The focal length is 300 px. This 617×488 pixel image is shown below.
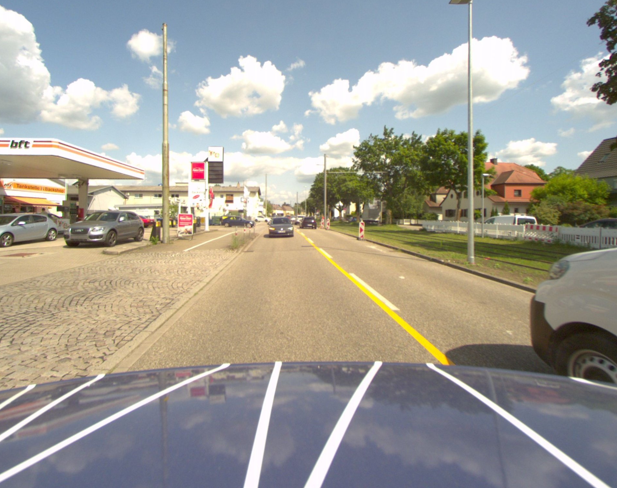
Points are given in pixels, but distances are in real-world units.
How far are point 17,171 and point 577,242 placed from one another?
3219 cm

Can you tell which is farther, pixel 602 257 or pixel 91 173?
pixel 91 173

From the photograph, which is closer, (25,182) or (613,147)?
(613,147)

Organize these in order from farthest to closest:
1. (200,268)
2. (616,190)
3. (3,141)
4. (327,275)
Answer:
(616,190), (3,141), (200,268), (327,275)

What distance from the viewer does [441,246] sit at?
60.1 ft

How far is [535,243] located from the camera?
18.6 m

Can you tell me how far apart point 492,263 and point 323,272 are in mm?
7315

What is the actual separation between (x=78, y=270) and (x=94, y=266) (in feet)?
2.66

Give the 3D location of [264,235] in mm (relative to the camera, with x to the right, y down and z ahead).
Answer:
(-3789, -773, 24263)

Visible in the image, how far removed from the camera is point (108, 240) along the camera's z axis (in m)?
12.0

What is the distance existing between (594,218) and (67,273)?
36888 mm

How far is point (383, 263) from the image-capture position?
1156 centimetres

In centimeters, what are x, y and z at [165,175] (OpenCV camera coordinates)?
(-705, -335, 1349)

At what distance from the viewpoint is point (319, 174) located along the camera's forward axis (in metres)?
75.6

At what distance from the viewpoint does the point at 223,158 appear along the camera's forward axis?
24373mm

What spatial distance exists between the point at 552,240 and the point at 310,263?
14853mm

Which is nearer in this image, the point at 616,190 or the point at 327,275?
the point at 327,275

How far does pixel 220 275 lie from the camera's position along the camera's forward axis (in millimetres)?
8533

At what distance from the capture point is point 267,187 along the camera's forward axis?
7499cm

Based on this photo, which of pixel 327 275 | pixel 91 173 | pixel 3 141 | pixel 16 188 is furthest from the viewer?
pixel 16 188

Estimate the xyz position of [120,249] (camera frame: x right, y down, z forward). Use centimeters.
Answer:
(-804, 23, 1185)

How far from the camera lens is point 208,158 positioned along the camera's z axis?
2433cm

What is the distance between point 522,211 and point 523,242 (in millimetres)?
29198
